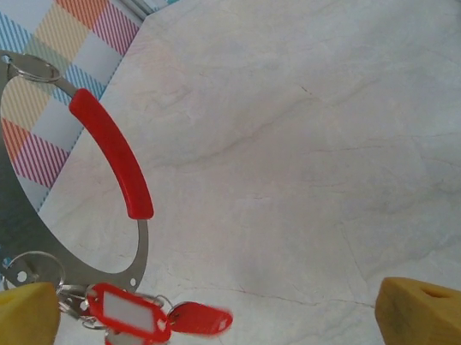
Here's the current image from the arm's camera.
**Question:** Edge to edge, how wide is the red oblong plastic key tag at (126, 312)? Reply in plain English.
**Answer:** The real width of the red oblong plastic key tag at (126, 312) is roughly 1.8 cm.

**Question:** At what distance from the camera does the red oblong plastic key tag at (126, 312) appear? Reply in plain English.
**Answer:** The distance between the lens and the red oblong plastic key tag at (126, 312) is 15.2 cm.

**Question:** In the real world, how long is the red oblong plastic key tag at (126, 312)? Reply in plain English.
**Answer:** The estimate for the length of the red oblong plastic key tag at (126, 312) is 4.4 cm.

